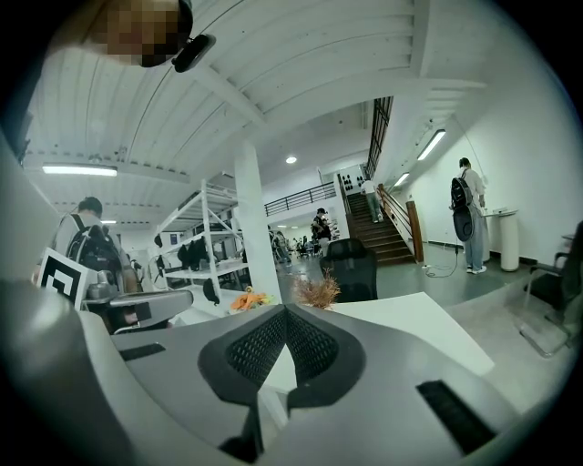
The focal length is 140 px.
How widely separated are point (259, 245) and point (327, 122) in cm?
572.7

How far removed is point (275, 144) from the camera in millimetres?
5075

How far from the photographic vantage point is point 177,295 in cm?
13.3

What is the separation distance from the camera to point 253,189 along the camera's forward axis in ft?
5.225

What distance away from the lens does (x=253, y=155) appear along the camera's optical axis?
66.27 inches

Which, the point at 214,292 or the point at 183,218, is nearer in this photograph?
the point at 214,292

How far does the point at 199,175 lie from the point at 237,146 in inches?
37.35

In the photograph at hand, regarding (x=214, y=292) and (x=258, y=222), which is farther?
(x=258, y=222)

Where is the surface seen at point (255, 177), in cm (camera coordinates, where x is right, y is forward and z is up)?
(-42.5, 165.3, 74.0)

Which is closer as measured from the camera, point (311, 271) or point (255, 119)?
point (255, 119)

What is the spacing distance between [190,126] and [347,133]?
21.324ft

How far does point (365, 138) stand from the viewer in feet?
16.641

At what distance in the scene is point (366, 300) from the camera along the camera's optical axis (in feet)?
3.304

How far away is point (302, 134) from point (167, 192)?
5.168m

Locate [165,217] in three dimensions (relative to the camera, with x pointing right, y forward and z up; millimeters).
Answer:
(-3838, 3416, 529)

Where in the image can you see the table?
(424, 317)

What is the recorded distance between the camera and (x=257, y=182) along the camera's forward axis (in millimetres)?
1668

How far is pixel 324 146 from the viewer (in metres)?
5.735
